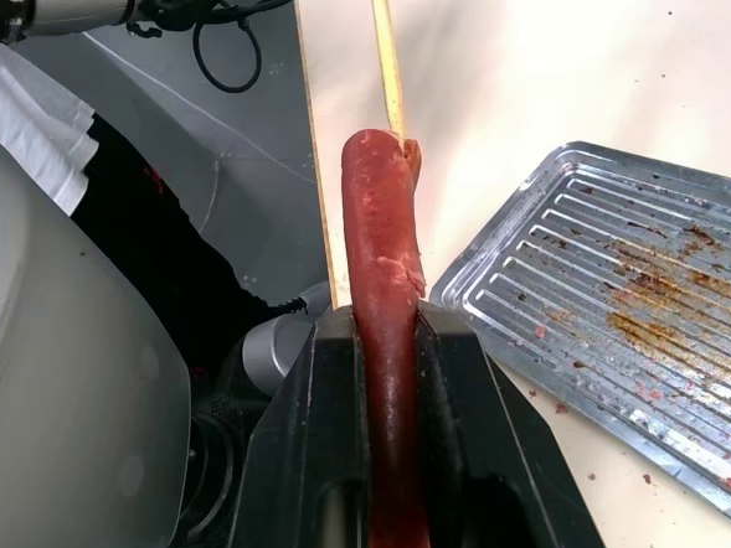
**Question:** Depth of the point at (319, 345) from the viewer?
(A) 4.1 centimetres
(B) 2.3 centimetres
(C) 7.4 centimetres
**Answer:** C

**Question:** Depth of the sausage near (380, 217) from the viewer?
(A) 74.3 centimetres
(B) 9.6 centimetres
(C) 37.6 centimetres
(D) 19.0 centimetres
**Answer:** B

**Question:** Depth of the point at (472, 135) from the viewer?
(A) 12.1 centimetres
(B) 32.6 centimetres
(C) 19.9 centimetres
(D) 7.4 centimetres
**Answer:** B

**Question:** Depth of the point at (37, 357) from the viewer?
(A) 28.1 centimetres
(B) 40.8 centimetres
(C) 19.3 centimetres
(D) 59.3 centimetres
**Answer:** C

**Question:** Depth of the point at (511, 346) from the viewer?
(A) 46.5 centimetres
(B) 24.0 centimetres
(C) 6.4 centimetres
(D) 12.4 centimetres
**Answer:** B

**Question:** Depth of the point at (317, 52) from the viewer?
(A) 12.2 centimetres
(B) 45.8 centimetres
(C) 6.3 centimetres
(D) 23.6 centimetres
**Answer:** B

